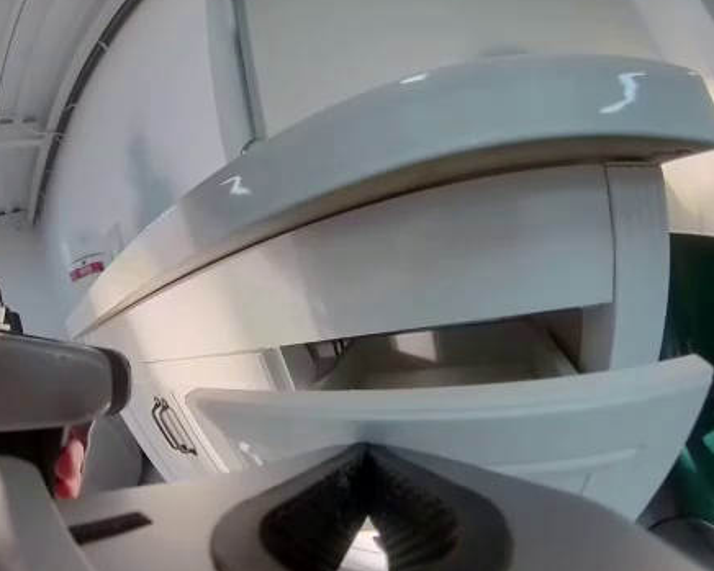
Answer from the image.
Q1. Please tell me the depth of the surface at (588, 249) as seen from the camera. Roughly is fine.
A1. Roughly 0.12 metres

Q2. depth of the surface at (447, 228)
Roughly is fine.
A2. Roughly 0.15 metres

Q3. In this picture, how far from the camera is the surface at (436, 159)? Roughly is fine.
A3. Roughly 0.11 metres

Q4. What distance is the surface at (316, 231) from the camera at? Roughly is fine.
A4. Roughly 0.17 metres

